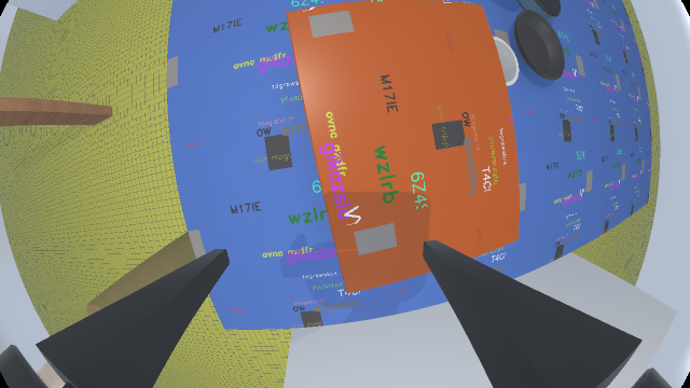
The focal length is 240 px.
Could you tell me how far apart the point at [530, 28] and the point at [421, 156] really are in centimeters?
30.4
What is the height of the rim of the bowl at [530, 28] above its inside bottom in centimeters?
2.0
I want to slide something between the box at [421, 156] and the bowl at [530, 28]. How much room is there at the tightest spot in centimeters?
11.2
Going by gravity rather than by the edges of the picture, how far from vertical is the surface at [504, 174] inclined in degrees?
90
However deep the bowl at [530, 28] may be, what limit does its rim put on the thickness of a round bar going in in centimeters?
9.7
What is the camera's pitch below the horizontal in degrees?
78
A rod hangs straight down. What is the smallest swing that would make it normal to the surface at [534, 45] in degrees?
0
